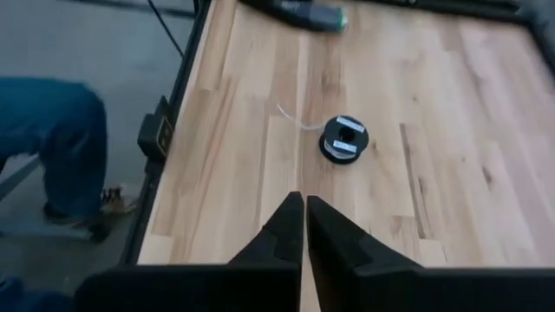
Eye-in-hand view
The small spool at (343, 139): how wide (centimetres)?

I'd say 6.3 centimetres.

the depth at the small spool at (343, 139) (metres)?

Roughly 0.413 metres.

